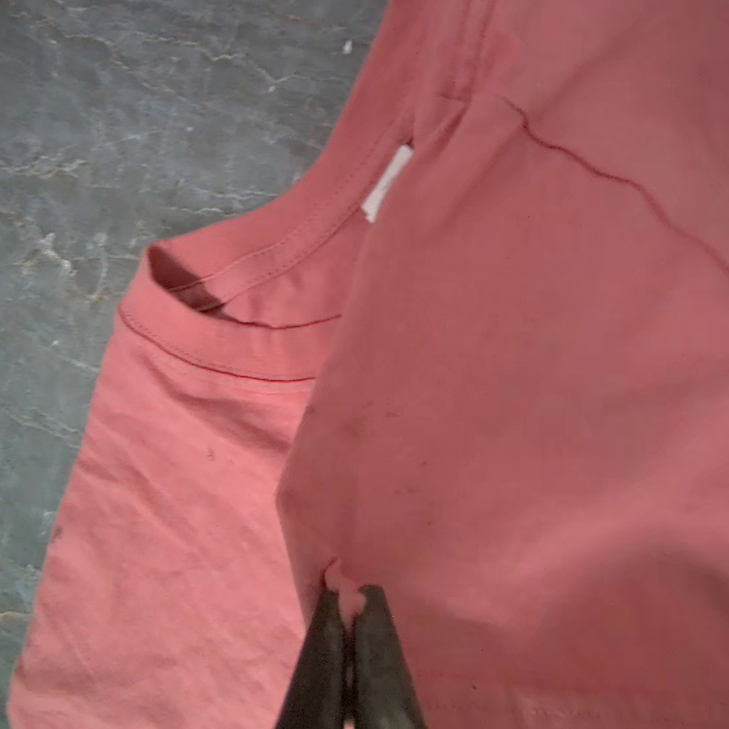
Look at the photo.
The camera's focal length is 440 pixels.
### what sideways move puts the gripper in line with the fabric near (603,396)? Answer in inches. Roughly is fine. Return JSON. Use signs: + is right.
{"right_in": 3}

